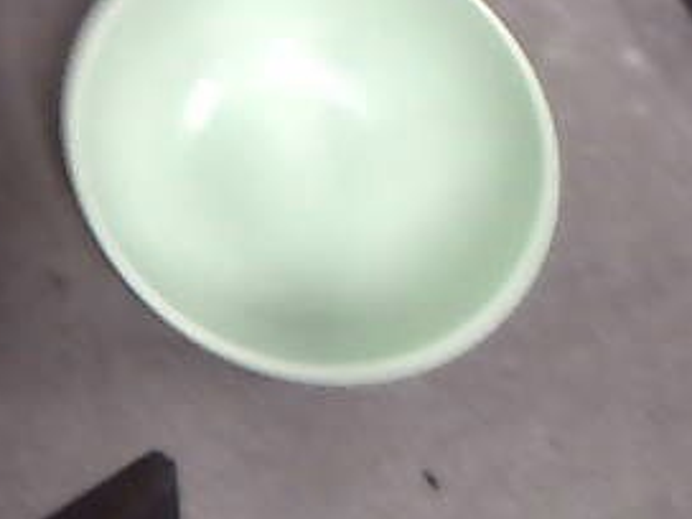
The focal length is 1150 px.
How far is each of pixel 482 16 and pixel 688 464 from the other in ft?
0.537

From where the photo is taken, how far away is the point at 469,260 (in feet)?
1.136

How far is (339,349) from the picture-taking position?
1.062 ft

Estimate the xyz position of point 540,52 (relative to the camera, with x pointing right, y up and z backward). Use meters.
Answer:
(0.070, 0.076, -0.413)

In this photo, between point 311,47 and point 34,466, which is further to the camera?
point 311,47

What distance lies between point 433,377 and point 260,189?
0.264 ft

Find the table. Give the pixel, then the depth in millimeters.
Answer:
(512, 428), 369 millimeters

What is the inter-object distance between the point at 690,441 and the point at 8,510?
0.692 feet

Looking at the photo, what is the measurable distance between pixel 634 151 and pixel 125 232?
18.9cm

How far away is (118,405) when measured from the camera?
34.5 centimetres

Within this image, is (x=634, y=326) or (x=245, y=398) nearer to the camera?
(x=245, y=398)

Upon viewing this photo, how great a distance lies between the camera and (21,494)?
0.332 meters

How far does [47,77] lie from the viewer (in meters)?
0.369

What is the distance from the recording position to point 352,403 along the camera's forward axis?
1.182 ft

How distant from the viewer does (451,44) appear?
1.174 feet

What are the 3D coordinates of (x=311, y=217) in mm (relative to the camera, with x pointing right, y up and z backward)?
(-11, 13, -365)

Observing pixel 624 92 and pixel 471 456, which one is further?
pixel 624 92

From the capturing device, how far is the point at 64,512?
0.112 m
